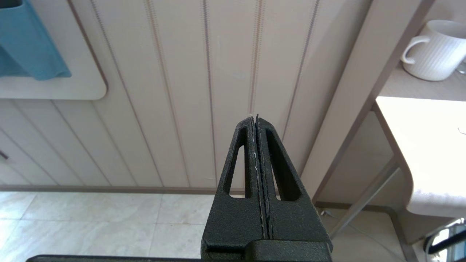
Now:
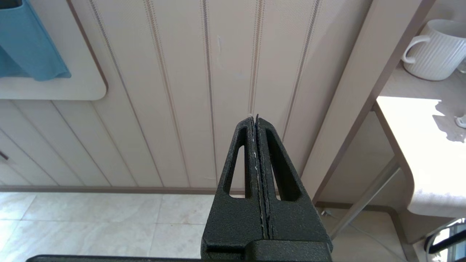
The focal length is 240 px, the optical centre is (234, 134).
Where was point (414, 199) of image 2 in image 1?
[413, 199]
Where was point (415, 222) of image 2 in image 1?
[414, 222]
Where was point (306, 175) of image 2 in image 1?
[305, 175]
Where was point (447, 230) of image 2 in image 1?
[446, 230]
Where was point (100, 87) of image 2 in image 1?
[100, 86]
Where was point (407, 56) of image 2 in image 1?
[407, 56]
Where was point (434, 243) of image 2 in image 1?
[433, 243]
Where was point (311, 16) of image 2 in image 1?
[311, 16]
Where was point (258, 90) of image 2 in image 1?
[258, 90]
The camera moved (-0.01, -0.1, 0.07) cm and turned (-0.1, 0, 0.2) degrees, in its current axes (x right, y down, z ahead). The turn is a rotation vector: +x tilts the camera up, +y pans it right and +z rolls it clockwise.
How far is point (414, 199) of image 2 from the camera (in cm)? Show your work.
Match in image 1: (413, 199)
Lens distortion: small
Corrected for the turn = (413, 199) rotated by (0.1, 0, -0.2) degrees = (413, 198)
Parallax in x = 413 − 414 = -1 px, too small to triangulate
Depth by eye ≈ 35.4 cm
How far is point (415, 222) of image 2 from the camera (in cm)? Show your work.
Match in image 1: (414, 222)
Lens distortion: small
Corrected for the turn = (414, 222) rotated by (0.1, 0, -0.2) degrees = (414, 221)
Parallax in x = 414 − 415 = -1 px, too small to triangulate
Depth by eye ≈ 96.1 cm
